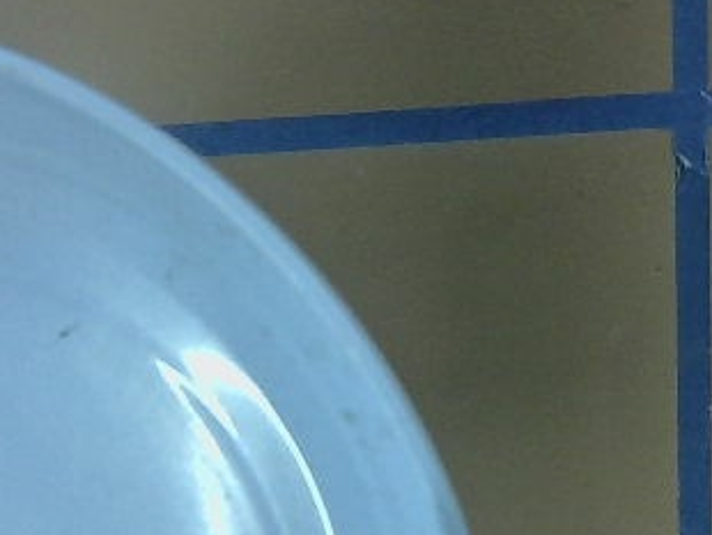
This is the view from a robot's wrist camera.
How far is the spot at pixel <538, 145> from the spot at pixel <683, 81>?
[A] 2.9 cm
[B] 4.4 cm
[B]

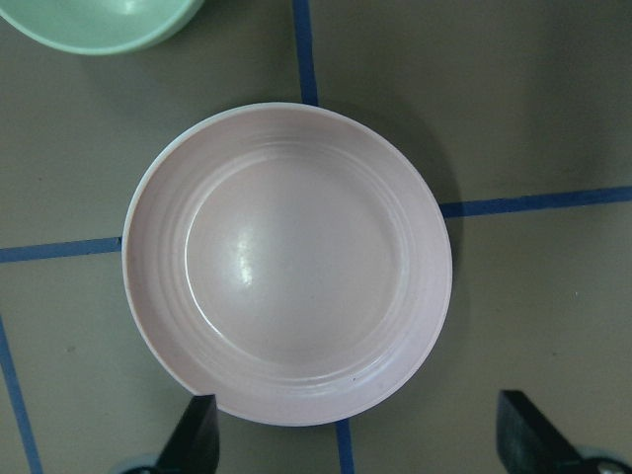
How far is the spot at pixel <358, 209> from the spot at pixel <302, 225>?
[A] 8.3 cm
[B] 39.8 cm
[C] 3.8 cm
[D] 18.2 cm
[C]

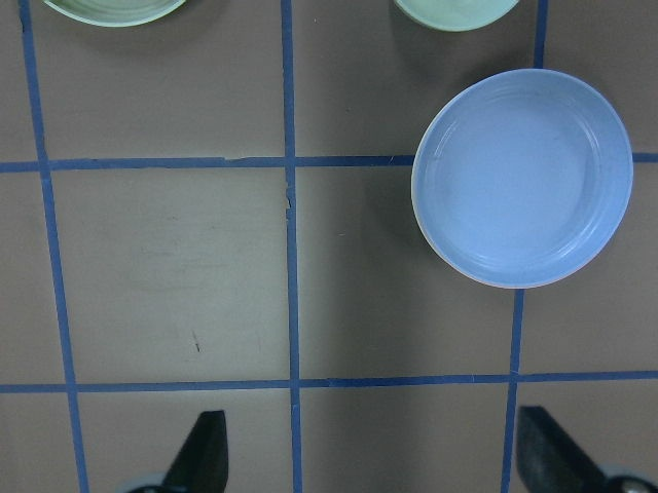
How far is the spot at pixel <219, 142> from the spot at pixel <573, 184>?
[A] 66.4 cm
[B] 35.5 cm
[B]

